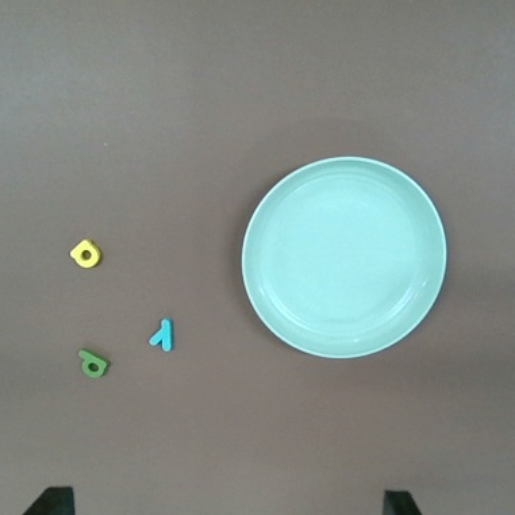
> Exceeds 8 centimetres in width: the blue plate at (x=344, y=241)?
Yes.
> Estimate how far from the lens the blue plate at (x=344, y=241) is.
52.5 centimetres.
